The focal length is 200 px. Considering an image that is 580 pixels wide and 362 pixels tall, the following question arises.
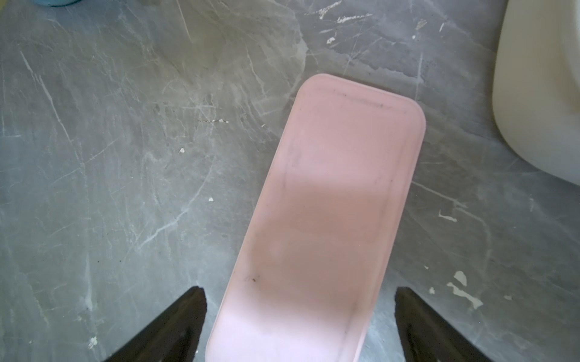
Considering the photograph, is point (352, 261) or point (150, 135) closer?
point (352, 261)

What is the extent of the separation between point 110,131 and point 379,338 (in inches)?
11.26

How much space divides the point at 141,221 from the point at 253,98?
0.142 meters

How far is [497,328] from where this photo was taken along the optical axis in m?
0.141

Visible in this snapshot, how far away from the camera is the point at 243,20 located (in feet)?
0.636

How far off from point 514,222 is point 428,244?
0.062m

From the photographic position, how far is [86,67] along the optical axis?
0.206 metres

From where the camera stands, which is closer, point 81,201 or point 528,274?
point 528,274

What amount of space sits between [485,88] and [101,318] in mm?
362

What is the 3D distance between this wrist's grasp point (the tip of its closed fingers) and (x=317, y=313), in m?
0.075

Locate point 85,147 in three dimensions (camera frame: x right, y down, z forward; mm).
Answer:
(-201, -30, 195)

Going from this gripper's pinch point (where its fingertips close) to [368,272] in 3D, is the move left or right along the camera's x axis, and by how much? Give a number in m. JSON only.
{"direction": "right", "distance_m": 0.056}

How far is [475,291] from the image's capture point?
146mm

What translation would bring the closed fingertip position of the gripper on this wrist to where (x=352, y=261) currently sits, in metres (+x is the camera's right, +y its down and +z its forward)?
(0.044, 0.006, 0.062)

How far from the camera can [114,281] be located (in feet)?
0.576

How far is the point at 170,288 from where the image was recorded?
170 mm

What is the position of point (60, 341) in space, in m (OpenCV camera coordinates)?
(-0.200, 0.127, 0.174)

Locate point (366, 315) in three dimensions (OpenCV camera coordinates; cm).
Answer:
(5.4, 9.3, 15.1)

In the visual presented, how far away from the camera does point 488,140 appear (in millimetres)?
156

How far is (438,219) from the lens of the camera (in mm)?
154

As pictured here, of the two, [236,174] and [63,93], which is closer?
[236,174]

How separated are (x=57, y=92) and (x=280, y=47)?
0.754 ft

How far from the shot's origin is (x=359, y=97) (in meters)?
0.169

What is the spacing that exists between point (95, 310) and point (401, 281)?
0.830 feet

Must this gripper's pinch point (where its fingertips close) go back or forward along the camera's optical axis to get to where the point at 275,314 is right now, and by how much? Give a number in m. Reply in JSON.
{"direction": "forward", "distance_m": 0.063}
